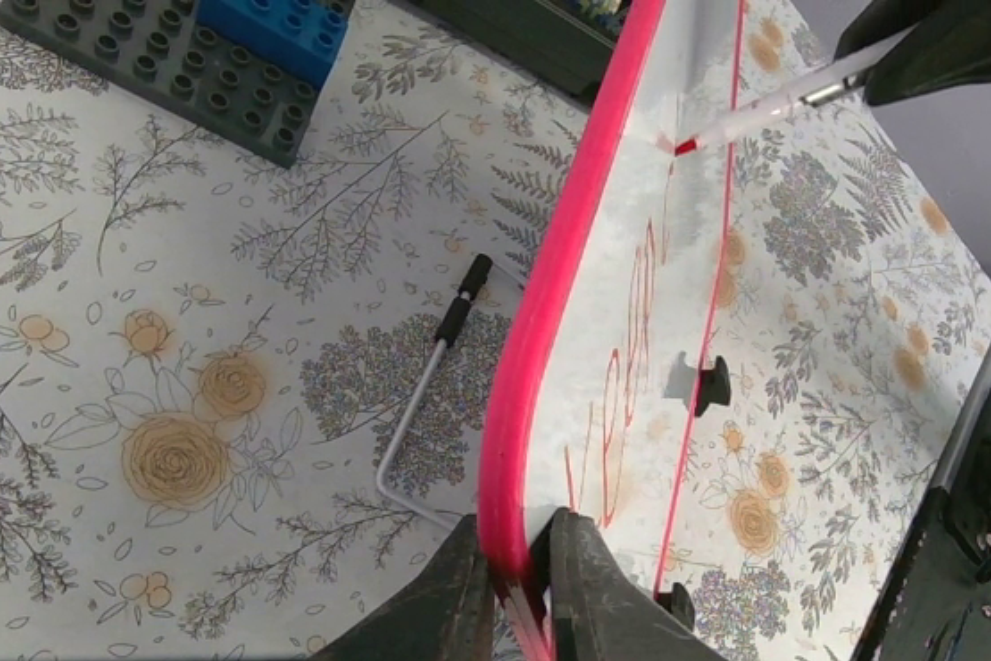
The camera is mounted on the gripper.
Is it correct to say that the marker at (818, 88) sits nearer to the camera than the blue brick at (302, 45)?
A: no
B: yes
B: yes
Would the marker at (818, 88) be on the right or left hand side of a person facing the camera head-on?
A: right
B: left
B: left
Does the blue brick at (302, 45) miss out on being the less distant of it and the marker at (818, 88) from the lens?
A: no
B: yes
B: yes
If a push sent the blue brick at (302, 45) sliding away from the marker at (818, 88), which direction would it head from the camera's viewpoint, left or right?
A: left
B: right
A: left
